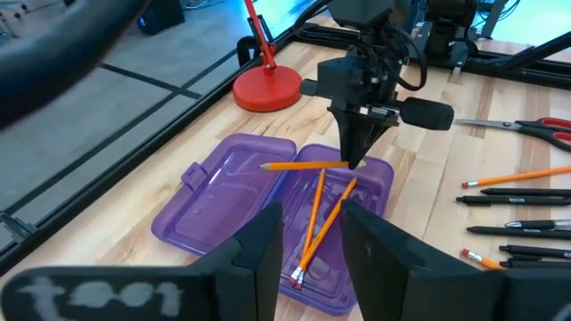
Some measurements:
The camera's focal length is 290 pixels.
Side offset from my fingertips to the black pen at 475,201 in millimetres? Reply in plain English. 242 mm right to line up with the black pen at 475,201.
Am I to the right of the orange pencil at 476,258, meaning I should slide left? no
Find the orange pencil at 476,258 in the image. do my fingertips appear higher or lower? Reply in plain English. The fingertips are higher in the image.
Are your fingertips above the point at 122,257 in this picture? Yes.
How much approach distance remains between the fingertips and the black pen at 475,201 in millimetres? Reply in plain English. Close to 251 mm.
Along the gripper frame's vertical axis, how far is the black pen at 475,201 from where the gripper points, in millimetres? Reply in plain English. The gripper's vertical error to the black pen at 475,201, expressed in its own frame, is 125 mm down.
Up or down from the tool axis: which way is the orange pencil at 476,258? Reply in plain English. In gripper coordinates, pointing straight at the orange pencil at 476,258 requires the gripper to move down.
